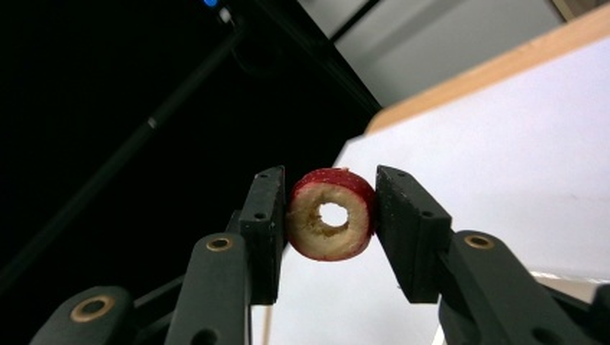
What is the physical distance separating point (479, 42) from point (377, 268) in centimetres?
143.4

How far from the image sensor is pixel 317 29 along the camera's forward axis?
1440 mm

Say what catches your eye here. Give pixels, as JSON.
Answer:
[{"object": "cored ring slice", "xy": [331, 214]}]

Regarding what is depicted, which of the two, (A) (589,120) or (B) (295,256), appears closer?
(A) (589,120)

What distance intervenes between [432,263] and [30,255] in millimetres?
1202

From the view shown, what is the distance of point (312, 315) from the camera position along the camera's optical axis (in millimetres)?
346

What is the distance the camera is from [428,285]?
77 millimetres

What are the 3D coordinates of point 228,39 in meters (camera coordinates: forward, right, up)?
(1.322, -0.324, 0.563)

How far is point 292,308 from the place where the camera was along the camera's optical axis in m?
0.387

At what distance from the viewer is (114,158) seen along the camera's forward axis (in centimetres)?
105.4

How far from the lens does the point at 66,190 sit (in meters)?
0.996

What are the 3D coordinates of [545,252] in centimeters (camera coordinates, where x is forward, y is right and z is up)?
(19.9, 15.5, -5.2)

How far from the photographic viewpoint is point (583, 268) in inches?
7.00

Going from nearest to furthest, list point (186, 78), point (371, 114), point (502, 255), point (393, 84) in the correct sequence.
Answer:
point (502, 255) → point (186, 78) → point (371, 114) → point (393, 84)

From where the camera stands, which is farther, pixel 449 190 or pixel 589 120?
pixel 449 190

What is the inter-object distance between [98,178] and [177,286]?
1155mm

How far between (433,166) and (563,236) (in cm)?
16.4

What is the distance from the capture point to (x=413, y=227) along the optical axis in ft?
0.249
